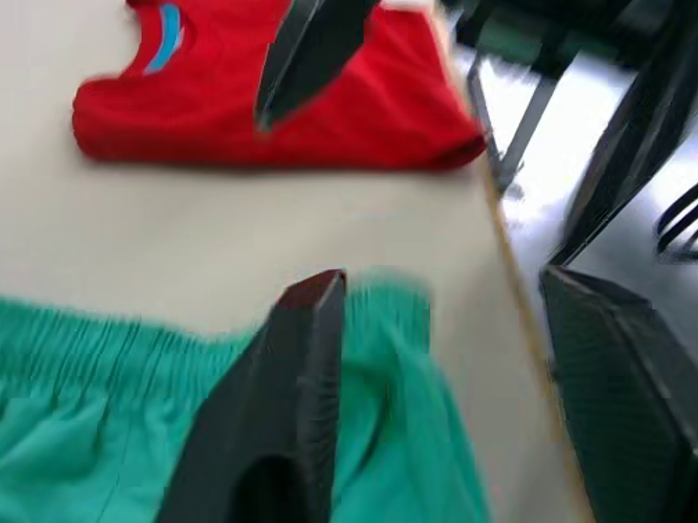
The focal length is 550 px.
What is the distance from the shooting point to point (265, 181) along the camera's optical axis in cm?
29.1

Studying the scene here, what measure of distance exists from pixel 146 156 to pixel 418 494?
0.694 feet

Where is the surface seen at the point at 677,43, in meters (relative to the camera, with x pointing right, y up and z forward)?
(0.086, 0.057, 0.134)

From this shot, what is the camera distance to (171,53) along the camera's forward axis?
1.128 feet

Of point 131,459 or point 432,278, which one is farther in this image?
point 432,278

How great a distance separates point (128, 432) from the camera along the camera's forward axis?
0.626ft

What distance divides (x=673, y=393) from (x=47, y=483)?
182mm

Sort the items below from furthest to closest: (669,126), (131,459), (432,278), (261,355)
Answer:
(432,278) → (131,459) → (669,126) → (261,355)

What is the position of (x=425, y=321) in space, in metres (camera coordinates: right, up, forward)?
(0.034, -0.026, 0.240)

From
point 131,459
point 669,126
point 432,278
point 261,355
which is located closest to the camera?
point 261,355

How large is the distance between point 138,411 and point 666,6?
20.7 centimetres

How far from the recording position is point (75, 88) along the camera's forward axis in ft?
1.037

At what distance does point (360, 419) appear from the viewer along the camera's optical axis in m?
0.201

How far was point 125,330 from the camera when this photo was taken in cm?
21.0

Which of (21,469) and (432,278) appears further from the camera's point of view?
(432,278)

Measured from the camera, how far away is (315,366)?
7.1cm

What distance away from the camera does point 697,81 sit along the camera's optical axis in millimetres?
133

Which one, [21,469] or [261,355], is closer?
[261,355]

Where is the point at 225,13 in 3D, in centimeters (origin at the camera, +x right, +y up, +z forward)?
(-8.7, 17.5, 38.3)

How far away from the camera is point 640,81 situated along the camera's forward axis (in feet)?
0.447

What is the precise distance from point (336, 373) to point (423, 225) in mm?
212

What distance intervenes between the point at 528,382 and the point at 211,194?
0.174 meters

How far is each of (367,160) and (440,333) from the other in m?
0.121
